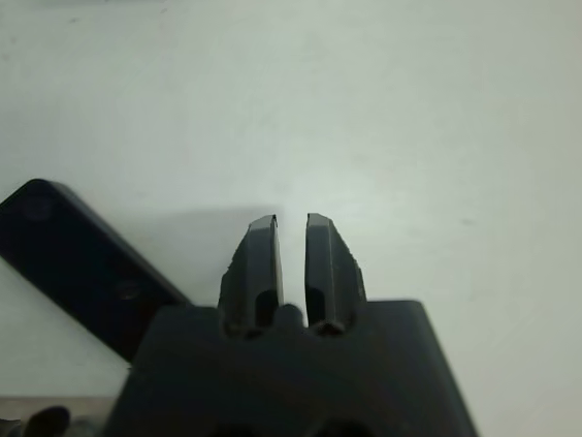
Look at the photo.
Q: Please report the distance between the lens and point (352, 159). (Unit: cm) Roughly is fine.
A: 14 centimetres
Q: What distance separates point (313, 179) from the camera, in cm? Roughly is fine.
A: 14 centimetres
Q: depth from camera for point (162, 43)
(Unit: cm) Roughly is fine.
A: 12 centimetres
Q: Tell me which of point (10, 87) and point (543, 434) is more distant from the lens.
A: Point (543, 434)
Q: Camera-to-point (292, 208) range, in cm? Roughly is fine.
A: 14 centimetres
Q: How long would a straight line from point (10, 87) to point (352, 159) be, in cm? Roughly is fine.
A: 13 centimetres
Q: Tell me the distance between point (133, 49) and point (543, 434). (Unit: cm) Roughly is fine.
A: 33 centimetres
